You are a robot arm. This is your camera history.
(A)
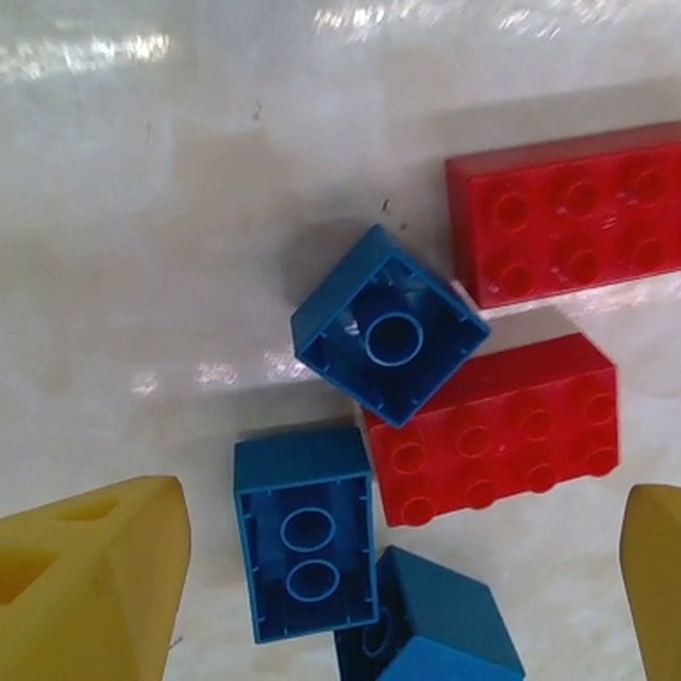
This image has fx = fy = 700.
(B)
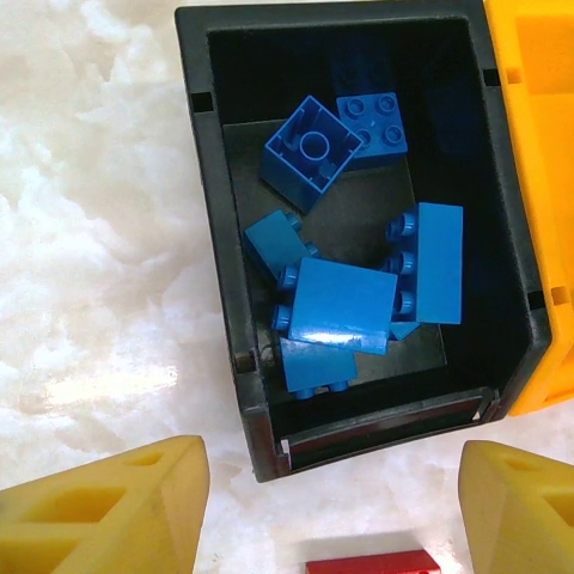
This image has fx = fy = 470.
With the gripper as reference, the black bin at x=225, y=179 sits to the left.
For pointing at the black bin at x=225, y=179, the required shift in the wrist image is up.
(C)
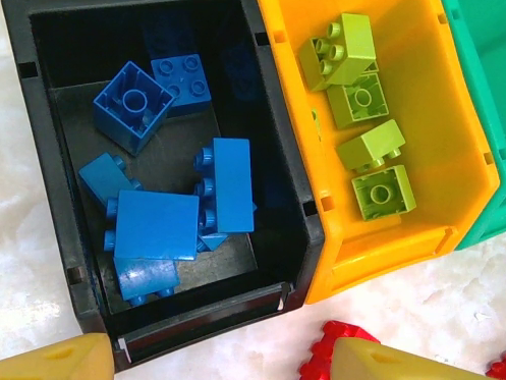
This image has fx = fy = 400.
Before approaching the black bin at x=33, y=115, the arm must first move 3.1 inches to the left and 1.3 inches up.
